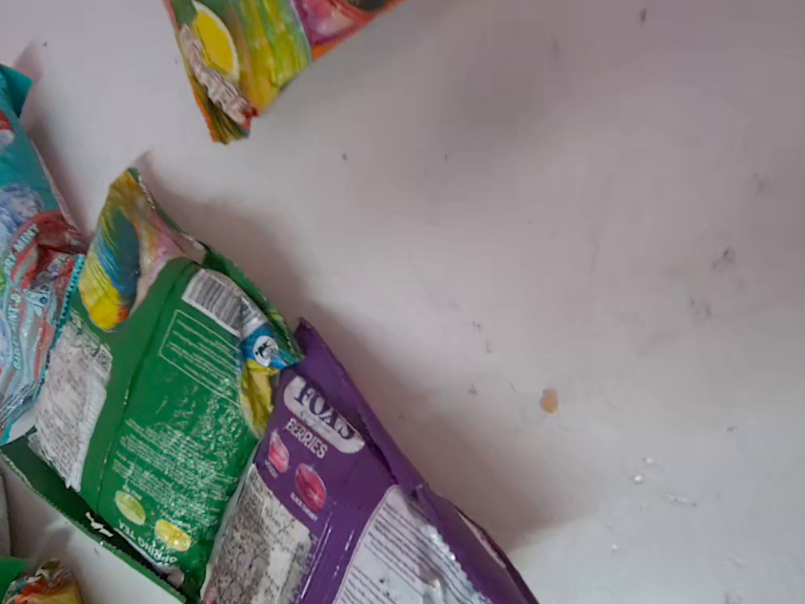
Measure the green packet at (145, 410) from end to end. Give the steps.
True size ≈ 14.7 cm
Endpoints: (95, 533), (212, 250)
Size in pixels = √((212 − 95)² + (533 − 250)²) = 306 px
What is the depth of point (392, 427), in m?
0.216
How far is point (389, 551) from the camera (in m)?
0.174
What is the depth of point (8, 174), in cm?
27.7
